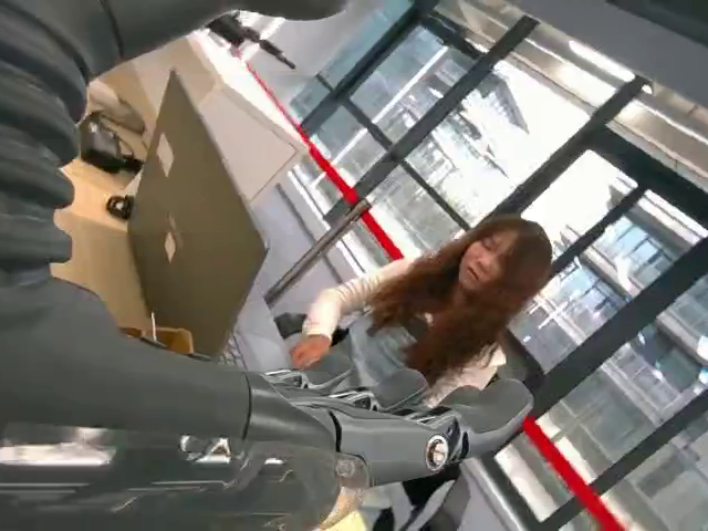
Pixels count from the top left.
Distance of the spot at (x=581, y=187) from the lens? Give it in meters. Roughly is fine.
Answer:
2.41 m.
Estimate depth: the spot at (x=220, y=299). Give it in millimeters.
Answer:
442 mm.
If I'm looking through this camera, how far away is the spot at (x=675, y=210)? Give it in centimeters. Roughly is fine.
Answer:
219 cm.
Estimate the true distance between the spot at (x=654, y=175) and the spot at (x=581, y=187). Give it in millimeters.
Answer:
347 mm.
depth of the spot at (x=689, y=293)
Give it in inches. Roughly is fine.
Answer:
82 in.
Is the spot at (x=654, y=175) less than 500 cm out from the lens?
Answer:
Yes.
